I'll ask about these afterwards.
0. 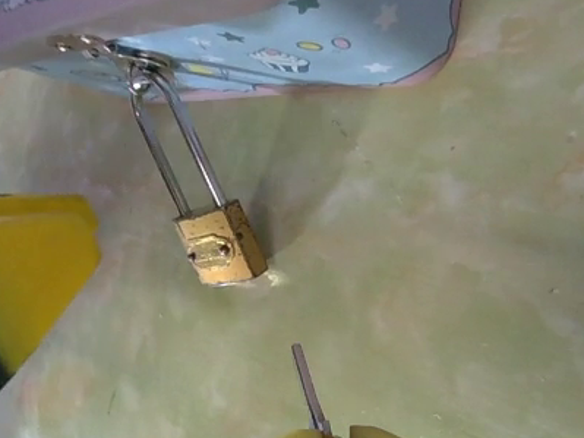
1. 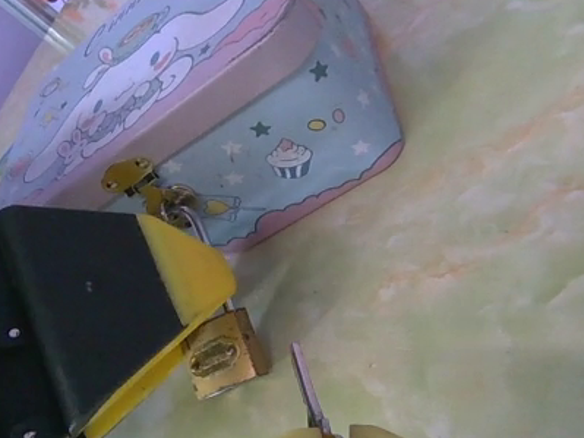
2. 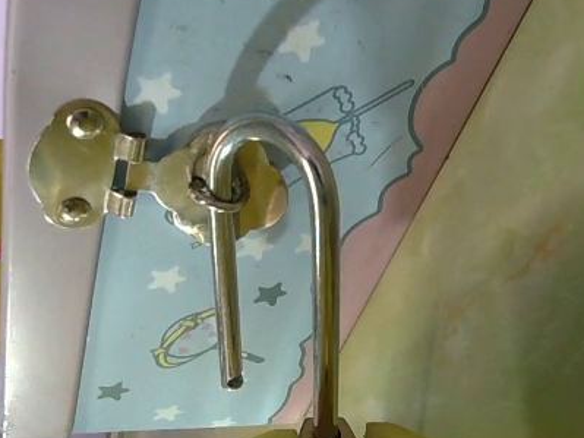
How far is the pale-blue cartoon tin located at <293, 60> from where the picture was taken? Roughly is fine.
I'd say 0.09 metres.
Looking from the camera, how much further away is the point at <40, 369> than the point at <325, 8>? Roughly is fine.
Just about 0.04 metres.
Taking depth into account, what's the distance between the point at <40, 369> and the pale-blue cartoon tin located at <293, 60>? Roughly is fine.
Approximately 0.08 metres.
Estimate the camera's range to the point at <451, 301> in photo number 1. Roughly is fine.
About 0.17 metres.
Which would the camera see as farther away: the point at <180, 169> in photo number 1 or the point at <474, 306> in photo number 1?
Probably the point at <180, 169> in photo number 1.
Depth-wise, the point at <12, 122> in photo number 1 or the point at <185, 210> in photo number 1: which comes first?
The point at <185, 210> in photo number 1, I think.
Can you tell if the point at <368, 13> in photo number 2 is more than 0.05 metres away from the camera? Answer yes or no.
Yes
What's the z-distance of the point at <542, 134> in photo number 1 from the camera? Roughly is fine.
About 0.18 metres.
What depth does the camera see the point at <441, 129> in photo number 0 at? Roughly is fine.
The camera is 0.15 metres from the point at <441, 129> in photo number 0.
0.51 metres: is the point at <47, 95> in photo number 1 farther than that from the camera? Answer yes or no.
No
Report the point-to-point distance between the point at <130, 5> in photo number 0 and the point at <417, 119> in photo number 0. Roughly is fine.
They're about 0.08 metres apart.
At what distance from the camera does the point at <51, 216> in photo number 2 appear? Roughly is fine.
Around 0.09 metres.
